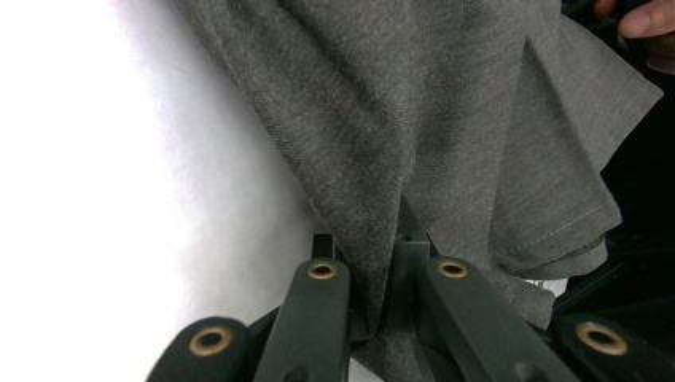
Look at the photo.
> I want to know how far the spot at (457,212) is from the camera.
approximately 0.15 metres
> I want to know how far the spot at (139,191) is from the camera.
approximately 0.12 metres
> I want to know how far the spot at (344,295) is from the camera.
approximately 0.07 metres
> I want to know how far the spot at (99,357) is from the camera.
approximately 0.11 metres
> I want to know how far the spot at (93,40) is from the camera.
approximately 0.12 metres
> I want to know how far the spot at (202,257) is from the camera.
approximately 0.13 metres
